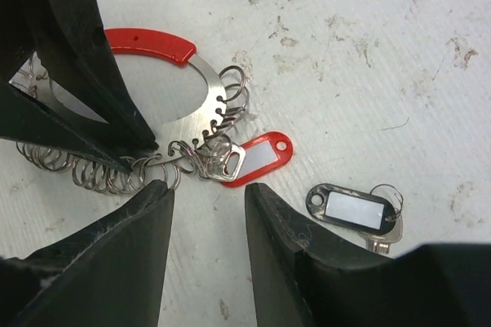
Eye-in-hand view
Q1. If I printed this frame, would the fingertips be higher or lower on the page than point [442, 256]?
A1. higher

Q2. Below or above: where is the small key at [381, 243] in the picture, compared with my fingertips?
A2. below

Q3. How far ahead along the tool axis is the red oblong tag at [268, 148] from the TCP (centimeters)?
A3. 5.5 centimeters

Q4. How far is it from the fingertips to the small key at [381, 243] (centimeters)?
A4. 11.0 centimeters

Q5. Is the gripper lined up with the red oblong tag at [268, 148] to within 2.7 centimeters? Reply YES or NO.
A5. NO

